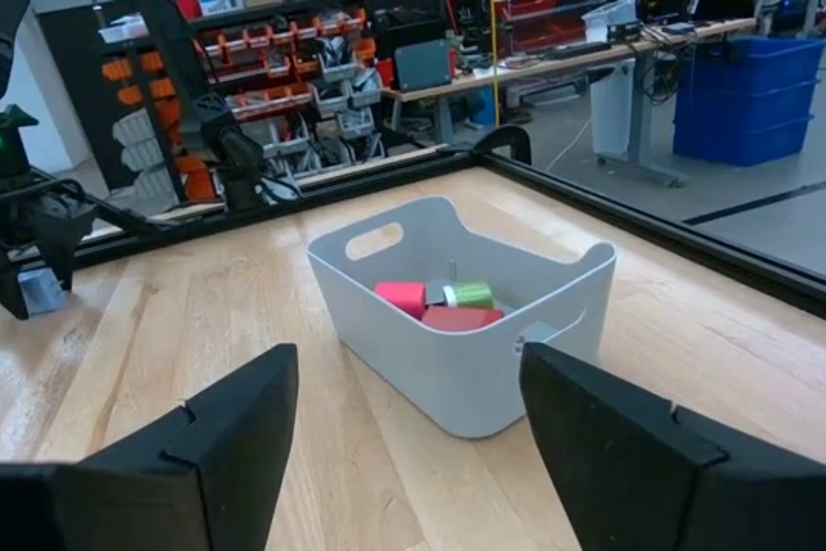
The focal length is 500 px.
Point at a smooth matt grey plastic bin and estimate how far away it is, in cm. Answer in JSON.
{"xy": [473, 360], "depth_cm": 25.2}
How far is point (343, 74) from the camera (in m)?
2.266
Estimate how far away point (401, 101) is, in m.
2.352
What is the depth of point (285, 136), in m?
2.422
